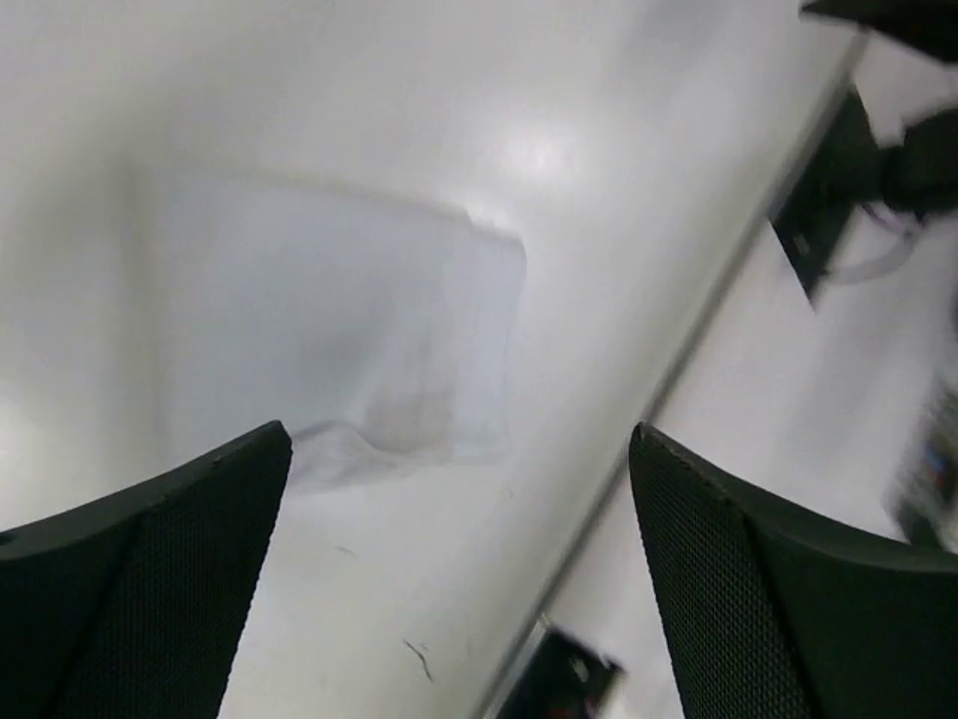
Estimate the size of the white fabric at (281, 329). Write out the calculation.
Actual size ≈ 21.0 cm
Edges: (156, 310), (504, 363)
Size in the image = sqrt((504 - 156)^2 + (363 - 310)^2) = 352 px
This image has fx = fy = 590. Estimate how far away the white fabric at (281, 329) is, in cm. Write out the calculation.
Distance = focal length * actual size / size in the image = 590 * 21.0 / 352 = 35.2 cm
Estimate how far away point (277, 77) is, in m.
0.296
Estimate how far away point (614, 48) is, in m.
0.422
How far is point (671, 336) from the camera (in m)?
0.500
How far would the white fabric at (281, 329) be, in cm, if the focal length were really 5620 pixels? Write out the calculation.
Distance = focal length * actual size / size in the image = 5620 * 21.0 / 352 = 335.3 cm
